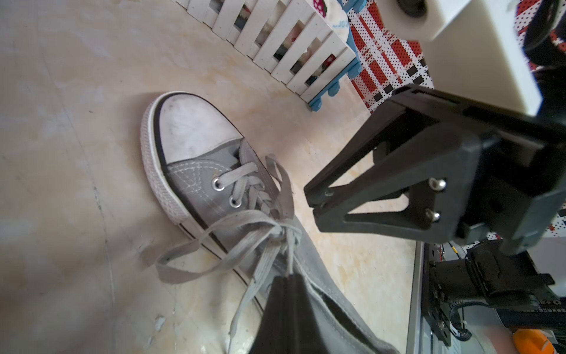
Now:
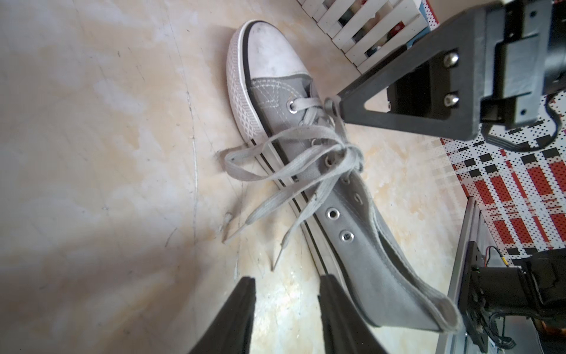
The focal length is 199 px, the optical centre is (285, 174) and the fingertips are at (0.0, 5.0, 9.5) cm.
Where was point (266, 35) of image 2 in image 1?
[180, 111]
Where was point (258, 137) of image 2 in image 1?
[186, 222]
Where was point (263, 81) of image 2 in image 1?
[180, 166]
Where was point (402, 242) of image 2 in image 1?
[361, 266]
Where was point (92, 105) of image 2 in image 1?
out of view
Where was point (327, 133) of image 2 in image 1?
[259, 217]
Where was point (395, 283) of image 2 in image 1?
[344, 345]
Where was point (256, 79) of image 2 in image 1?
[173, 163]
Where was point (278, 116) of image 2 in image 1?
[202, 200]
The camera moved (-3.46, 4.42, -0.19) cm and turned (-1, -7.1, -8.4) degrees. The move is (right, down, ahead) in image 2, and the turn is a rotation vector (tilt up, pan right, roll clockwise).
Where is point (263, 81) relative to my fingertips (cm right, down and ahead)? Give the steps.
Same point in image 1: (180, 166)
Lens distortion: small, but non-square pixels can throw off triangulation
Estimated depth: about 14.0 cm
Right of the camera: about -1.6 cm
Down from the camera: about -6.1 cm
Offset = (right, down, depth) - fingertips = (-1.6, -6.1, 14.0) - (0.0, 5.0, 9.5) = (-1.6, -11.1, 4.5) cm
Would closing now pinch that exact spot? no
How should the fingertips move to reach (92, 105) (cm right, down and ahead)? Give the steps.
Same point in image 1: out of view, so can't triangulate
Estimated depth: about 10.7 cm
Right of the camera: about -10.5 cm
Down from the camera: about -3.5 cm
Offset = (right, down, depth) - fingertips = (-10.5, -3.5, 10.7) - (0.0, 5.0, 9.5) = (-10.5, -8.5, 1.2) cm
Would closing now pinch that exact spot? no
